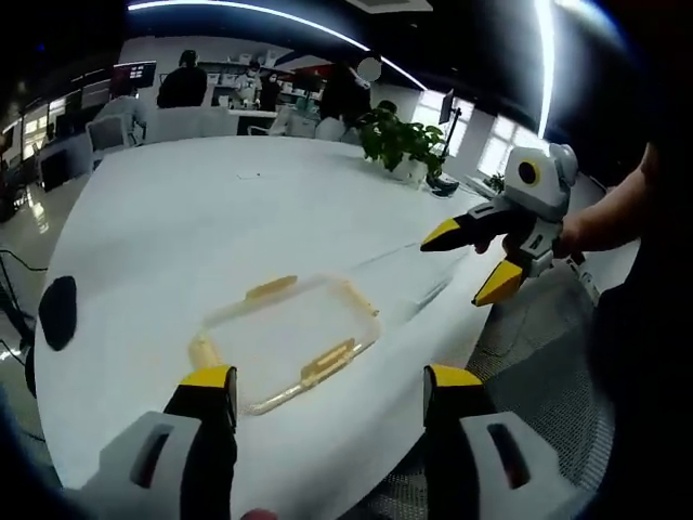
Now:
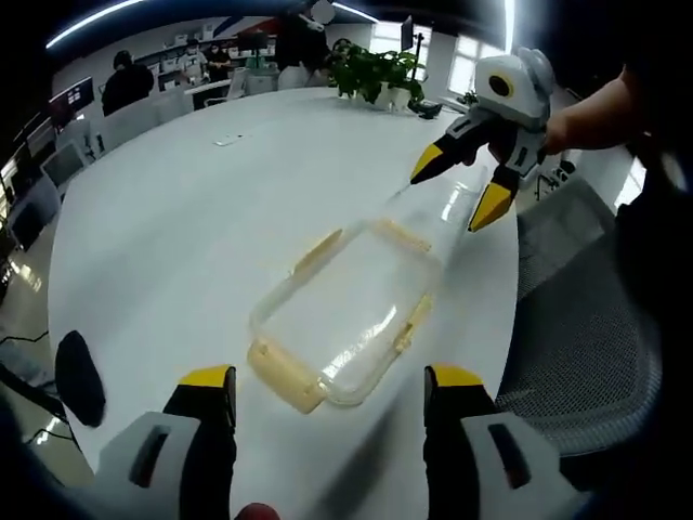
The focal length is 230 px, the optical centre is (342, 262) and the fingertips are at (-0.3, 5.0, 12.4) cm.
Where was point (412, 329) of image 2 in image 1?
[321, 373]
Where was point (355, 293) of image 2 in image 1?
[291, 331]
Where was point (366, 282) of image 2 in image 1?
[304, 325]
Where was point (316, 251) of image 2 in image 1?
[268, 288]
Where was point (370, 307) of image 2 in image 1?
[299, 345]
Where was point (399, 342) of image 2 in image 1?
[308, 379]
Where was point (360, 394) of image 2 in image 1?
[262, 408]
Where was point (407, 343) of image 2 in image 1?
[316, 383]
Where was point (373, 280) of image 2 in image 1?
[311, 325]
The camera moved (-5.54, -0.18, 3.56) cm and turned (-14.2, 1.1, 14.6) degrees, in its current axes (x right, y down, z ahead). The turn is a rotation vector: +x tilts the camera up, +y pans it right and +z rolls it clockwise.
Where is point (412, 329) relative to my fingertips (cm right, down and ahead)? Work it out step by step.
Match in image 1: (321, 373)
Lens distortion: small
Without the rotation = (321, 373) rotated by (14.2, -1.1, -14.6) degrees = (338, 312)
Parallax in x = 338 - 412 = -74 px
Pixels from centre = 338 - 342 = -4 px
Depth = (focal length * move right - pixels from centre * move ahead) / parallax = (230 * (-5.54) - (-4) * 3.56) / (-74) = (-1274.2 - (-14.24)) / (-74) = -1259.96 / (-74) = 17.0 cm
Right of the camera ~ 5.5 cm
Down from the camera ~ 5.3 cm
From the fingertips = (right, down, depth) - fingertips = (5.5, 5.3, 17.0) - (-0.3, 5.0, 12.4) = (5.8, 0.3, 4.6) cm
If I closed now, would that point be between the fingertips? no
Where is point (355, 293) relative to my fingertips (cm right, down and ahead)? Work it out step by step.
Match in image 1: (291, 331)
Lens distortion: small
Without the rotation = (291, 331) rotated by (14.2, -1.1, -14.6) degrees = (300, 283)
Parallax in x = 300 - 355 = -55 px
Pixels from centre = 300 - 342 = -42 px
Depth = (focal length * move right - pixels from centre * move ahead) / parallax = (230 * (-5.54) - (-42) * 3.56) / (-55) = (-1274.2 - (-149.52)) / (-55) = -1124.68 / (-55) = 20.4 cm
Right of the camera = (x - centre x) * depth / focal length = (355 - 342) * 20.4 / 230 = 1.2 cm
Down from the camera = (y - centre y) * depth / focal length = (293 - 262) * 20.4 / 230 = 2.7 cm
From the fingertips = (right, down, depth) - fingertips = (1.2, 2.7, 20.4) - (-0.3, 5.0, 12.4) = (1.5, -2.3, 8.0) cm
If I closed now, would that point be between the fingertips? no
